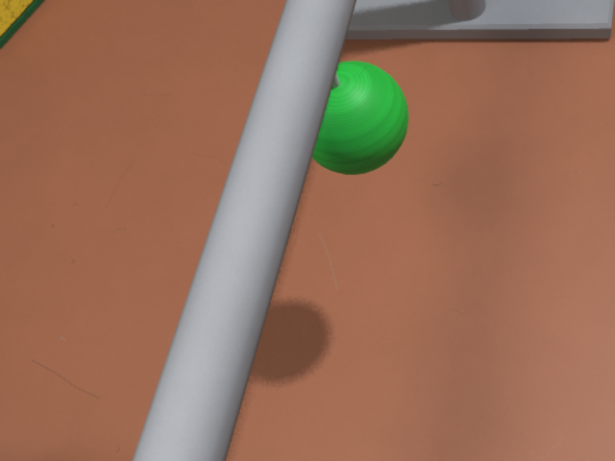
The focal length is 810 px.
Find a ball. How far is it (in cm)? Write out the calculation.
Position in the image: (361, 120)
Edges: (350, 174), (380, 69)
Size in pixels = √((380 - 350)² + (174 - 69)²) = 109 px
True size ≈ 3.7 cm
Depth = focal length · true size / size in pixels = 810 · 3.7 / 109 = 27.5 cm
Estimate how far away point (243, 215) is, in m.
0.21
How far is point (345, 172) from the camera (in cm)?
28.4
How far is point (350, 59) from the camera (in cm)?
49.7
